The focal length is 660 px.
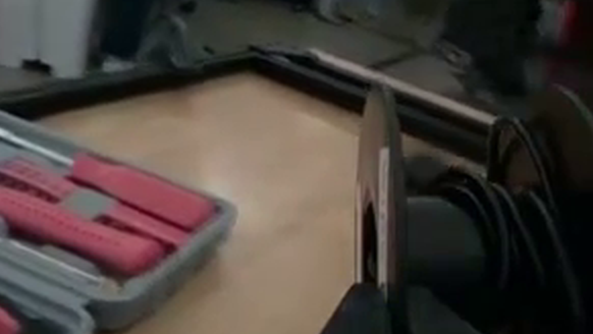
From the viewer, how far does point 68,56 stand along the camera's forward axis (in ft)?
8.99

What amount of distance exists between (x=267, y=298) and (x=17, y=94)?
0.26 metres

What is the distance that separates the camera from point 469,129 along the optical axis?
657 millimetres

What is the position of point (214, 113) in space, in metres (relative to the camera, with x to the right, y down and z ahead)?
(-0.071, -0.047, 0.591)

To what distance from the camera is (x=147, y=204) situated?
375 millimetres

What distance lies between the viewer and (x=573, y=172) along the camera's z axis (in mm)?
128

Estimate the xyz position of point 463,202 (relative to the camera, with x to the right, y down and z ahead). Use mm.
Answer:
(36, 8, 140)

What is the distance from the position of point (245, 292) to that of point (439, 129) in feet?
1.15

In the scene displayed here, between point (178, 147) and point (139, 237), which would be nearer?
point (139, 237)

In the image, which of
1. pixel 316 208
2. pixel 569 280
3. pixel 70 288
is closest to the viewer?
pixel 569 280

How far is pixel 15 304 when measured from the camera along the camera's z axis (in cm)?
27.6

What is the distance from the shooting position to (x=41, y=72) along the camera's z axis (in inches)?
111.04

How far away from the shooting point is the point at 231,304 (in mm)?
341

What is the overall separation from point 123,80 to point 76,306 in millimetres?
331

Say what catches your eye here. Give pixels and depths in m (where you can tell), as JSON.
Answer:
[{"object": "small round black disc", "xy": [579, 241], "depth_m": 0.122}, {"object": "wire", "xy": [508, 218]}]

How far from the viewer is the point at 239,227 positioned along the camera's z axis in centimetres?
41.7

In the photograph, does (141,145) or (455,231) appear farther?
(141,145)

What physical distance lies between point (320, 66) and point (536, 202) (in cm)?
62.4
